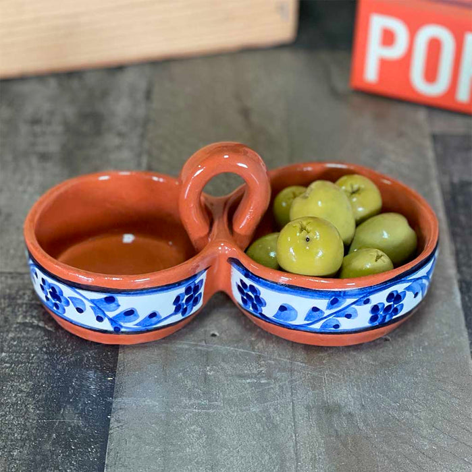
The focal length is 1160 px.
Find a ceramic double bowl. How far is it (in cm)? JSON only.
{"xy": [200, 253], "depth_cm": 44.8}
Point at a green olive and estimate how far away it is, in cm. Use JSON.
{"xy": [310, 247], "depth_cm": 44.0}
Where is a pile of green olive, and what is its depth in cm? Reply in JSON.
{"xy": [334, 230], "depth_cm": 44.7}
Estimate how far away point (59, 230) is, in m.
0.488
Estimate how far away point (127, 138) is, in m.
0.611
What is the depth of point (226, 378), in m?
0.451
